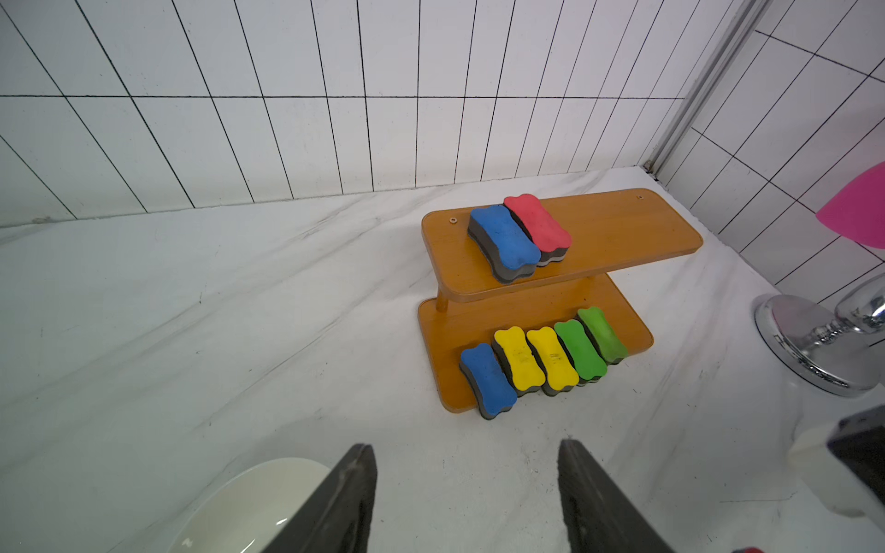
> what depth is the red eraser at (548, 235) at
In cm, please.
Approximately 26.9cm.
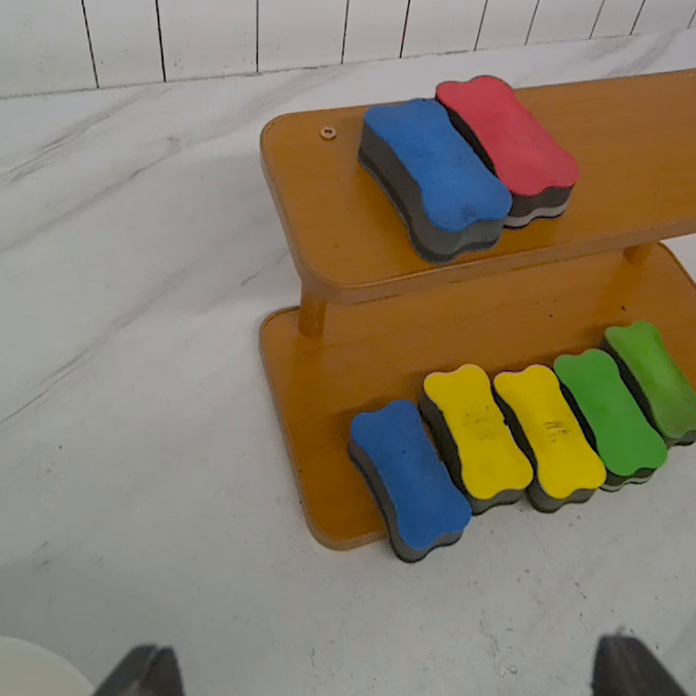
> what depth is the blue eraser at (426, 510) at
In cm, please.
Approximately 32.1cm.
